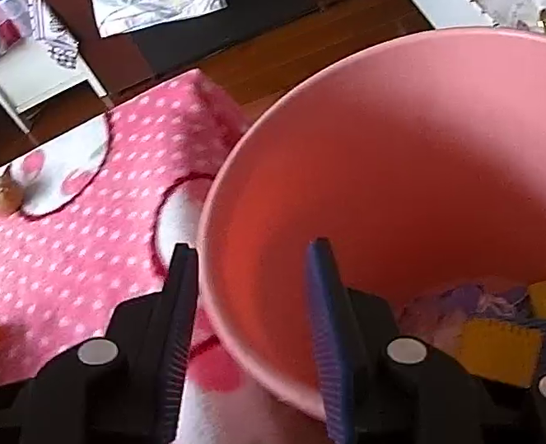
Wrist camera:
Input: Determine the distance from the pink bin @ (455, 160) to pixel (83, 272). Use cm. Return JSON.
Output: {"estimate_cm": 25.4}
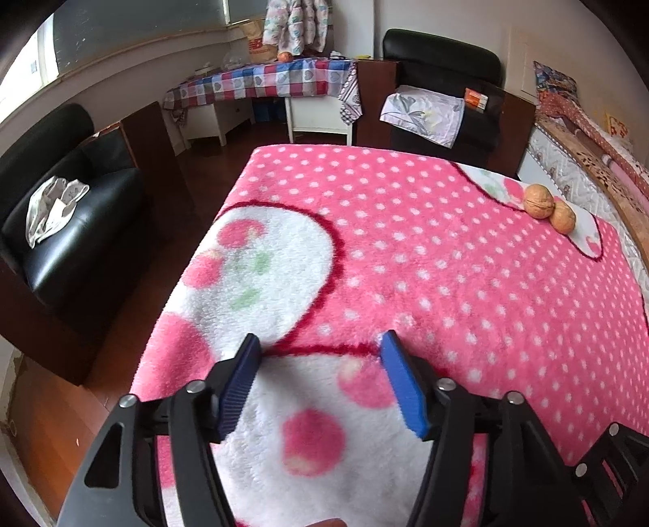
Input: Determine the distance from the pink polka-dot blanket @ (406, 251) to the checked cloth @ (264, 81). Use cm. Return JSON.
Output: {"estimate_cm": 138.7}
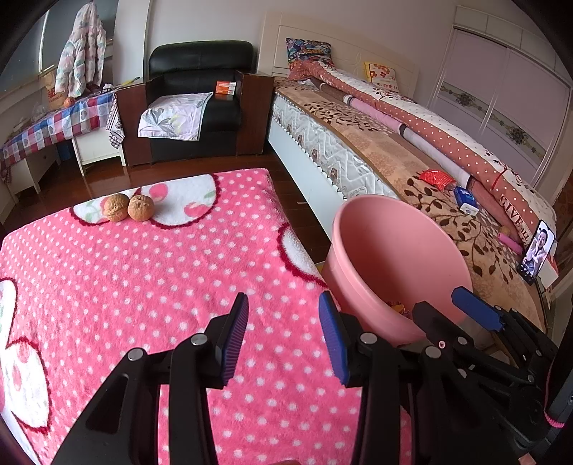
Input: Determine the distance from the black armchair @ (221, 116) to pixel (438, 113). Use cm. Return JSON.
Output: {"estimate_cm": 264.8}
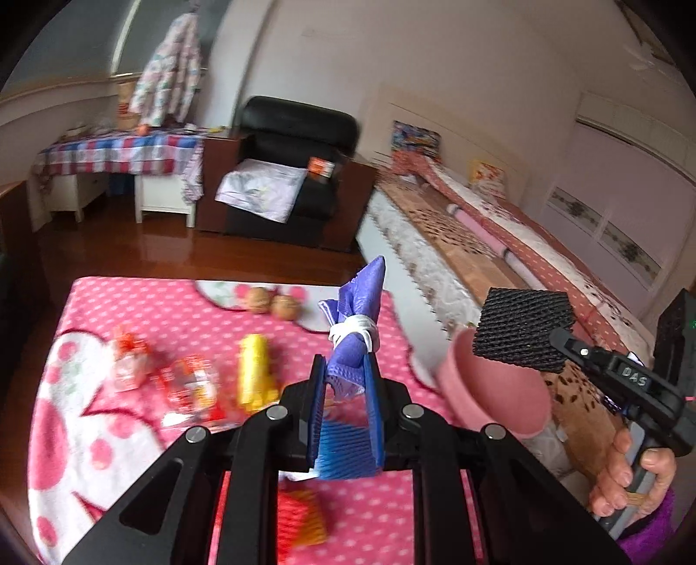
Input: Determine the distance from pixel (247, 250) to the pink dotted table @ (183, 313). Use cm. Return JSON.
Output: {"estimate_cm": 109.1}
